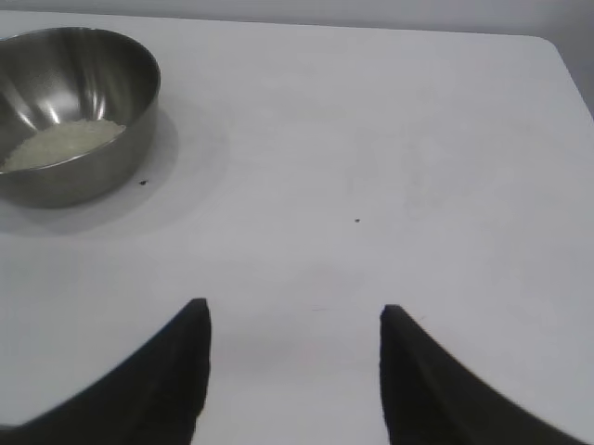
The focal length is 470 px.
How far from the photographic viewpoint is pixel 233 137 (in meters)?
0.462

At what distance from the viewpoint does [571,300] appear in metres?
0.357

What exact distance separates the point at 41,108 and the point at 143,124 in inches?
5.65

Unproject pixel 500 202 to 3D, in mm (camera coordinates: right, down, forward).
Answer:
(173, -8, 413)

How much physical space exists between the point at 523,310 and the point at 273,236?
0.644 feet

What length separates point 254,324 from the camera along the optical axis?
34.3 centimetres

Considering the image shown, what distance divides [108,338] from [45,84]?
0.258 metres

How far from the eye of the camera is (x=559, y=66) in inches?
21.35

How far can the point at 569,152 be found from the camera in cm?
45.1

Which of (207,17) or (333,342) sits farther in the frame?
(207,17)

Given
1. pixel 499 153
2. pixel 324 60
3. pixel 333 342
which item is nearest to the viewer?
pixel 333 342

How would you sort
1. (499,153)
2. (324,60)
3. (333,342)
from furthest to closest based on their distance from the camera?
(324,60)
(499,153)
(333,342)

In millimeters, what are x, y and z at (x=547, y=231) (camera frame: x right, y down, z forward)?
(203, 16, 395)

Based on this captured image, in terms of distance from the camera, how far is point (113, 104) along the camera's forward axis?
1.498 feet

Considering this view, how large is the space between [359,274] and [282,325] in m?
0.072

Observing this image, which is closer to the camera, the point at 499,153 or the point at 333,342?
the point at 333,342

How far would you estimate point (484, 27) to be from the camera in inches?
23.34

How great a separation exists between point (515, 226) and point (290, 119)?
0.758 ft

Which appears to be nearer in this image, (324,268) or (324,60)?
(324,268)

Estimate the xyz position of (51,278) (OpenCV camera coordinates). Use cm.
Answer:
(-18.9, 5.1, 36.5)

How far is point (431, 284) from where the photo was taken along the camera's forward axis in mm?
364

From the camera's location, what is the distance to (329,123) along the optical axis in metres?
0.475

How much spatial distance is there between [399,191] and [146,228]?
218 mm
